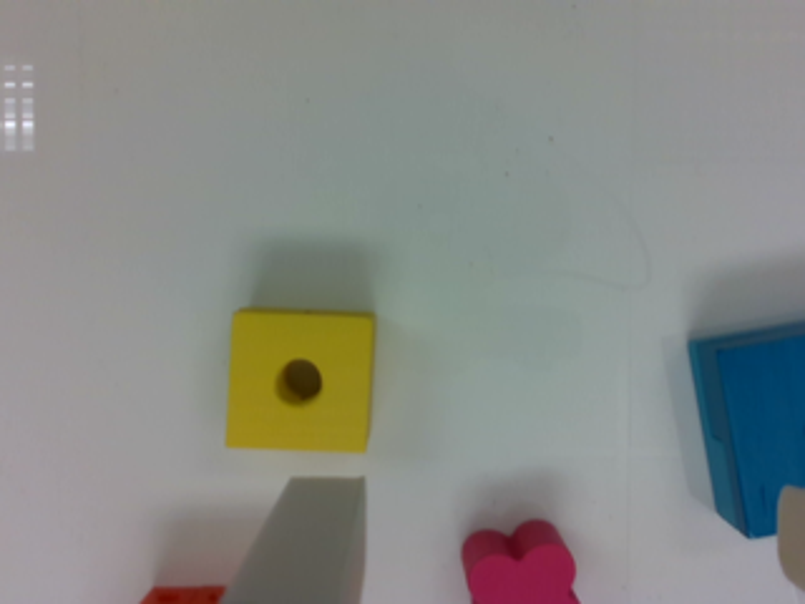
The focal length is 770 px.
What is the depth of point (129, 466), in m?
0.30
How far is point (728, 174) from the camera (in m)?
0.30
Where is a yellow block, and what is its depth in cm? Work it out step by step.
Position in the image: (300, 371)
Edge pixels: (229, 377), (370, 383)
Apparent size = √((370 - 229)² + (383 - 377)²) = 141 px
Real size ≈ 5.0 cm
Distance from the camera = focal length × real size / apparent size = 770 × 5.0 / 141 = 27.3 cm
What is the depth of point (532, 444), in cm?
30.4
